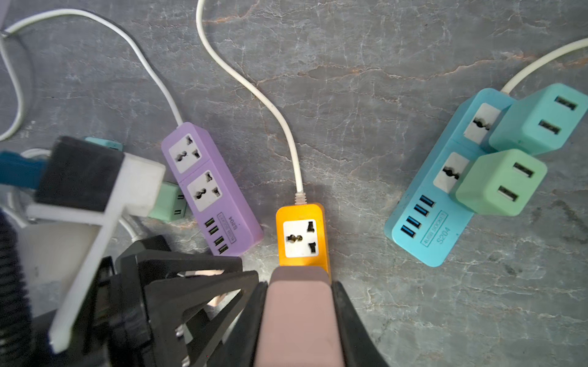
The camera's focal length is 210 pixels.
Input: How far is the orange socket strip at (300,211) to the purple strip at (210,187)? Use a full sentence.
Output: The real-world distance between the orange socket strip at (300,211) and the purple strip at (210,187) is approximately 10.6 cm.
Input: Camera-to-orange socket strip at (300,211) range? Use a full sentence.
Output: The distance between the lens and the orange socket strip at (300,211) is 21.1 cm.
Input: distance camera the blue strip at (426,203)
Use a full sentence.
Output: The distance from the camera to the blue strip at (426,203) is 19.1 cm.
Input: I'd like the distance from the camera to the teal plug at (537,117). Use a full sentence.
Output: The distance from the camera to the teal plug at (537,117) is 14.1 cm.
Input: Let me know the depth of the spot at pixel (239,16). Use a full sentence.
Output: The camera is separated from the spot at pixel (239,16) by 28.2 cm.
